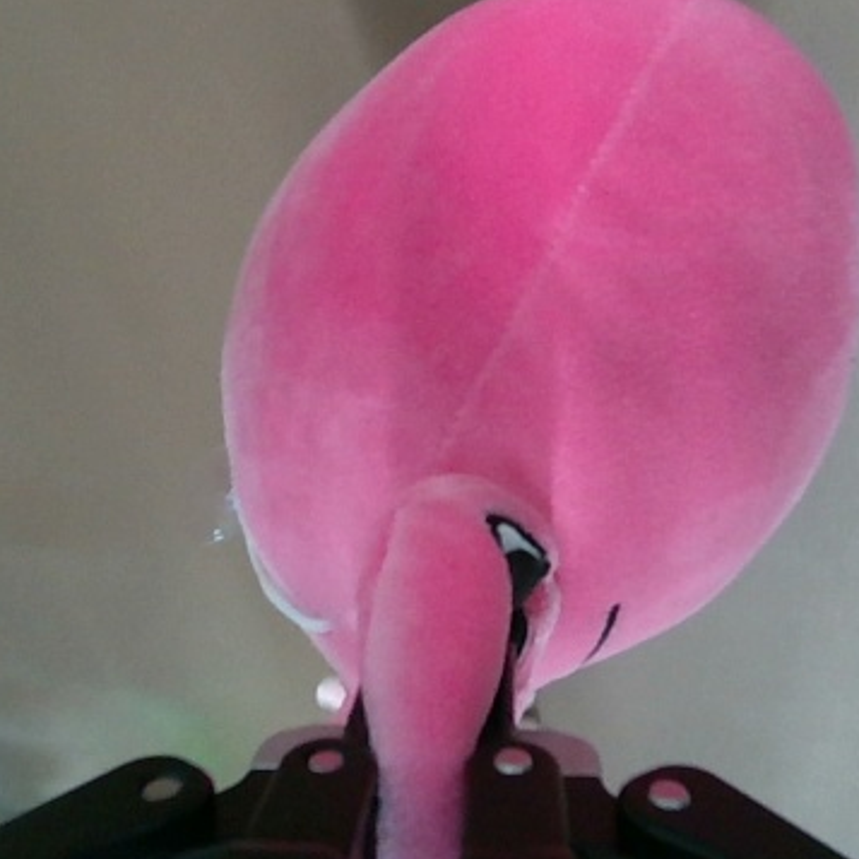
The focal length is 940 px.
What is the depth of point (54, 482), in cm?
58.3
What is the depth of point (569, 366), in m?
0.167
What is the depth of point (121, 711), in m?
0.748
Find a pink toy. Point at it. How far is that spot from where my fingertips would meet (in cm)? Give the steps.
Where the fingertips would meet: at (441, 733), depth ≈ 16.4 cm
Pink toy: at (549, 292), depth ≈ 16.7 cm
Forward = object depth - fingertip depth = 16.7 - 16.4 = 0.3 cm
Right of the fingertips ≈ 1.9 cm
Down from the fingertips ≈ -7.8 cm
Total distance = sqrt(forward^2 + right^2 + down^2) = sqrt(0.3^2 + 1.9^2 + (-7.8)^2) = 8.0 cm
